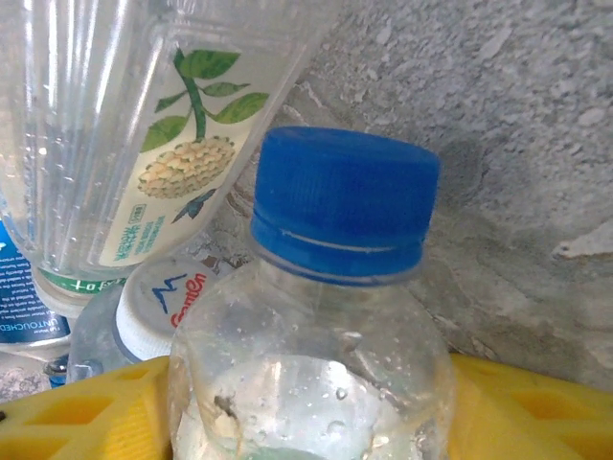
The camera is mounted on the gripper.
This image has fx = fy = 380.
Need to know the nearer one: point (x=351, y=212) or point (x=219, y=164).
Options: point (x=219, y=164) | point (x=351, y=212)
point (x=351, y=212)

how far point (x=351, y=212) from point (x=187, y=356)
Options: 1.7 inches | 3.3 inches
1.7 inches

what depth is the blue cap at pixel (x=341, y=206) at
Options: 0.9 inches | 1.5 inches | 4.0 inches | 2.4 inches
2.4 inches

What's the camera's distance to point (x=547, y=345)?
Options: 4.6 inches | 2.9 inches
2.9 inches

